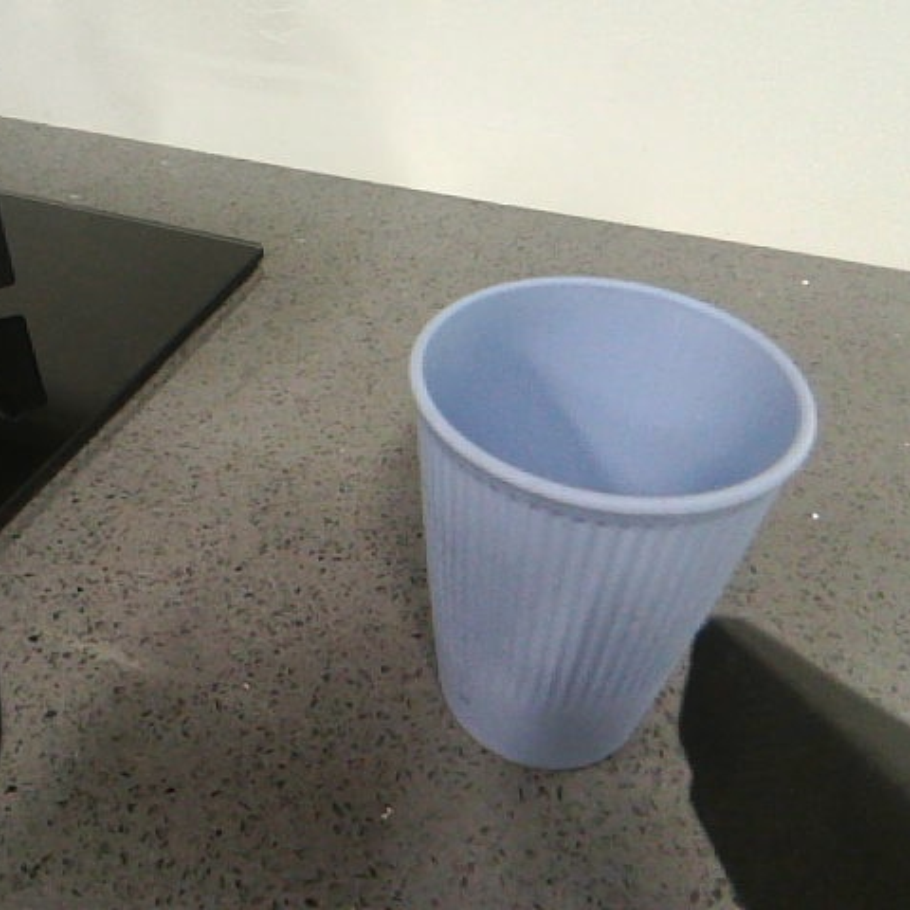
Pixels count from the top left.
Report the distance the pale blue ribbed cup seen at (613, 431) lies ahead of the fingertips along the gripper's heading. 0.124 m
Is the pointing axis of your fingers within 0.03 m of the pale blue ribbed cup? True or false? false
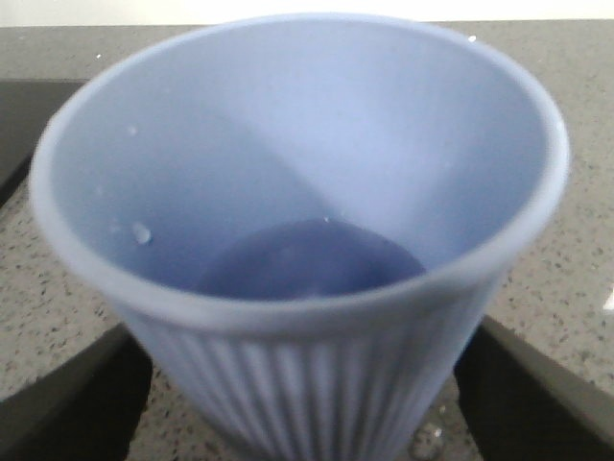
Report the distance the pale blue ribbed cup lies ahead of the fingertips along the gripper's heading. 0.015 m
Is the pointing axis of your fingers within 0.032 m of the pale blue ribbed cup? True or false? false
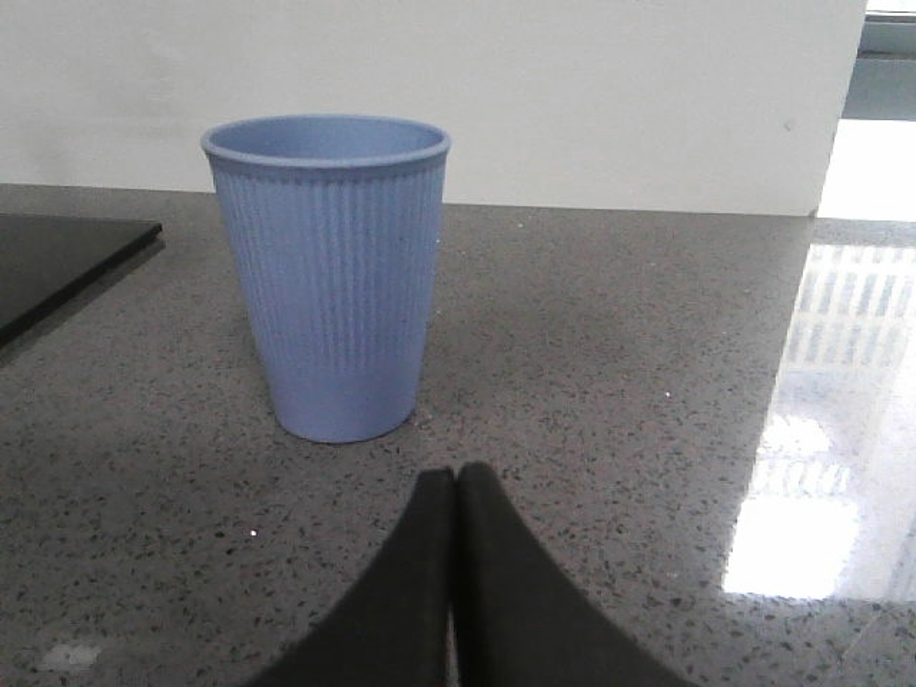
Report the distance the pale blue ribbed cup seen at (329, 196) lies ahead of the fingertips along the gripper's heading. 0.112 m
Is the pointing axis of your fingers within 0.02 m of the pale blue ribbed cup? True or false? false
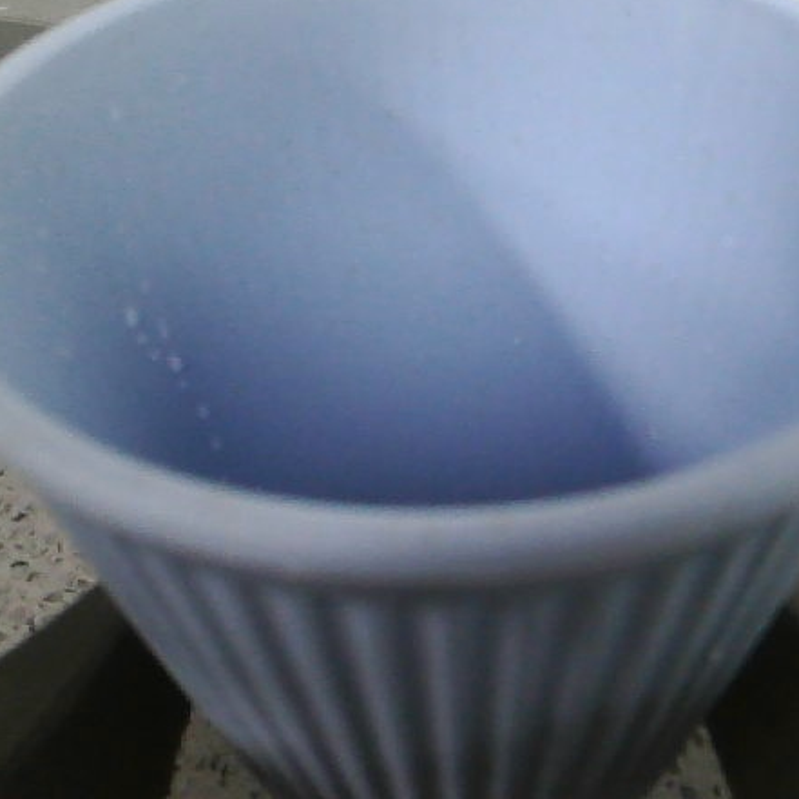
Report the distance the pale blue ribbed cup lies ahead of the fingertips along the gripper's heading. 0.024 m
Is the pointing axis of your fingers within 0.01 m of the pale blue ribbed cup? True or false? false
